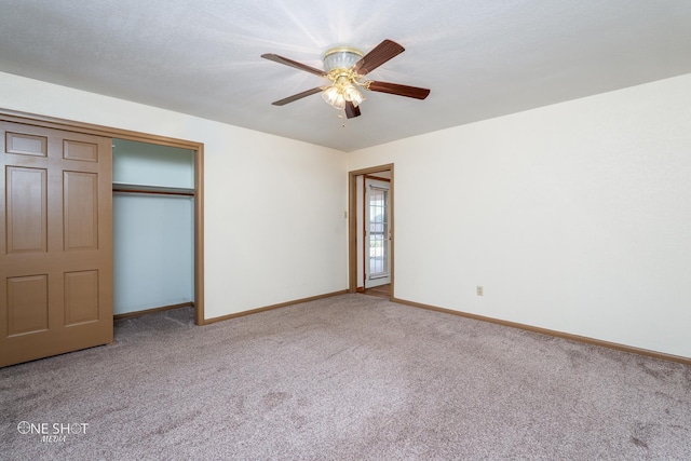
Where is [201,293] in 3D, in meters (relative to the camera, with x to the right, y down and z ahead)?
(-1.69, 0.74, 3.69)

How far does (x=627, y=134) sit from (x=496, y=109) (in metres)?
1.18

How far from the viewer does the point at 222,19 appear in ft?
6.23

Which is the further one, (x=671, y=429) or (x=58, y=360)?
(x=58, y=360)

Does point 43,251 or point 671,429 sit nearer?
point 671,429

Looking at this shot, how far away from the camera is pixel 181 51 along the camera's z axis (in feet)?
7.38

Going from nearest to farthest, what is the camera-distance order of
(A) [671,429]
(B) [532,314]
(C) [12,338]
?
(A) [671,429]
(C) [12,338]
(B) [532,314]

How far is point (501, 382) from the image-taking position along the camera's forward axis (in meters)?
2.35

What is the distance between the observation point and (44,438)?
1759mm

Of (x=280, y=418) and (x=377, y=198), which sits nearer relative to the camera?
(x=280, y=418)

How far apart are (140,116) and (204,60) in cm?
138

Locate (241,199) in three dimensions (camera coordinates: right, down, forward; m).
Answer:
(-1.35, -0.41, 4.07)

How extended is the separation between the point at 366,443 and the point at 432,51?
8.37 ft

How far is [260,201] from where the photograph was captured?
14.0ft

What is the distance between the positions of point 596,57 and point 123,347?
4769 millimetres

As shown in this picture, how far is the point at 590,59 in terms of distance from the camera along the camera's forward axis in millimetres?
2379

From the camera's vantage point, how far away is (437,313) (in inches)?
164

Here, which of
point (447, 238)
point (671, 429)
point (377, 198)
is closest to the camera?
point (671, 429)

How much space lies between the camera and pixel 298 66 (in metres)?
1.94

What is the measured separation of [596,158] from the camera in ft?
10.00

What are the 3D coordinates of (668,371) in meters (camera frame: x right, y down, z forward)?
(2.60, 1.14, 2.52)

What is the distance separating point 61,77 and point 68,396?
255cm

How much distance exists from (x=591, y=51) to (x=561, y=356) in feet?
8.13
